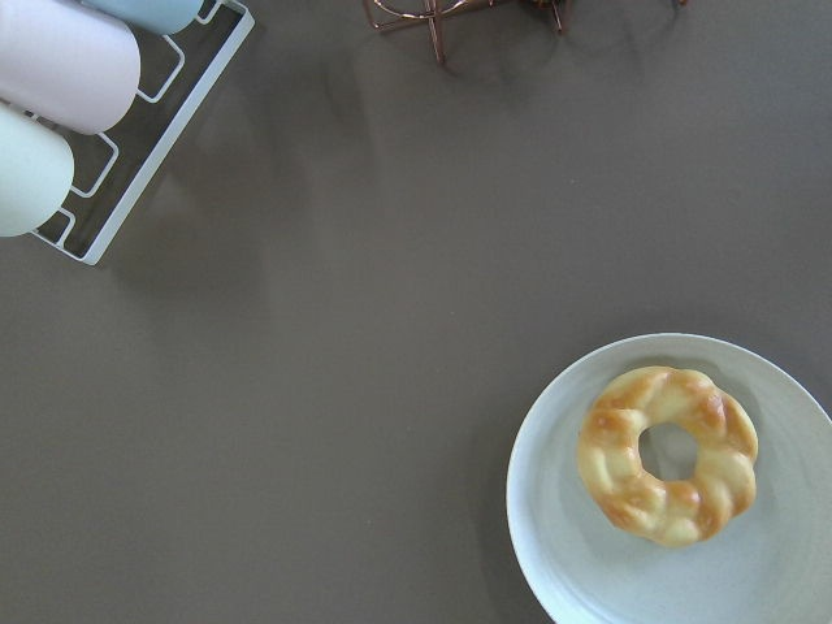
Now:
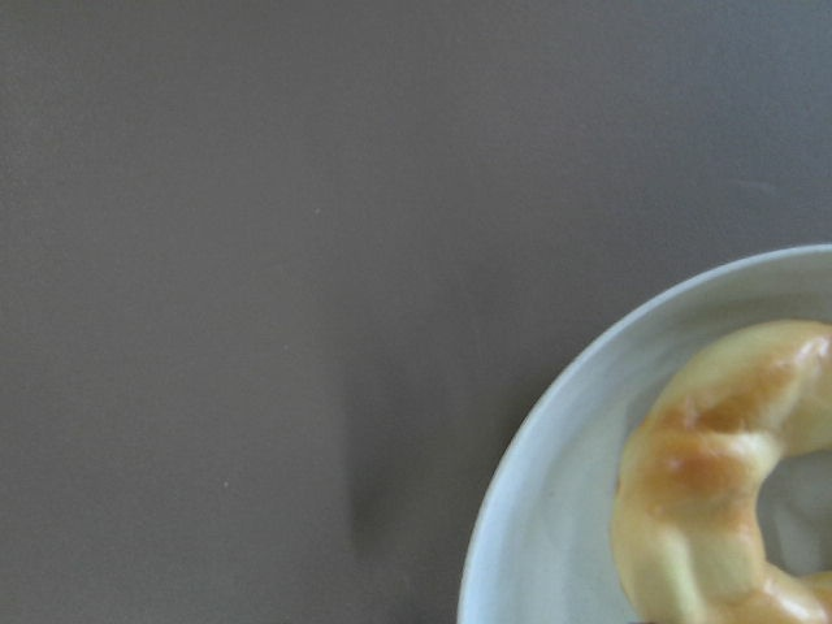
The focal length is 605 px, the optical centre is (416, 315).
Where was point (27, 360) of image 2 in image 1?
[328, 373]
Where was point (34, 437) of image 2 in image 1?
[329, 406]
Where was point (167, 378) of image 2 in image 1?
[385, 383]
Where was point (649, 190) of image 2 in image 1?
[601, 308]
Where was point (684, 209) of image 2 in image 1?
[617, 317]
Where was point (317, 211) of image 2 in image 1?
[453, 314]
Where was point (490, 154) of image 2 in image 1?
[529, 291]
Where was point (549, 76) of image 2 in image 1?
[556, 257]
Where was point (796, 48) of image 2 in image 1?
[671, 246]
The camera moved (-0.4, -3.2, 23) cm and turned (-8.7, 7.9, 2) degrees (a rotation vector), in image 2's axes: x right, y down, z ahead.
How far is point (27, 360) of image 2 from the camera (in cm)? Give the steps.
Match in image 1: (328, 373)
Lens distortion: small
With the camera's turn undone = (328, 373) rotated by (8.7, -7.9, -2) degrees = (241, 286)
Parallax in x = 241 - 27 = 214 px
Pixels from centre = 241 - 416 = -175 px
Depth = (focal length · move right - pixels from centre · move ahead) / parallax = (605 · (-0.4) - (-175) · 23) / 214 = (-242 - (-4025)) / 214 = 3783 / 214 = 17.7 cm
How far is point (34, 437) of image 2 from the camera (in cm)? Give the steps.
Match in image 1: (329, 406)
Lens distortion: small
With the camera's turn undone = (329, 406) rotated by (8.7, -7.9, -2) degrees = (245, 319)
Parallax in x = 245 - 34 = 211 px
Pixels from centre = 245 - 416 = -171 px
Depth = (focal length · move right - pixels from centre · move ahead) / parallax = (605 · (-0.4) - (-171) · 23) / 211 = (-242 - (-3933)) / 211 = 3691 / 211 = 17.5 cm
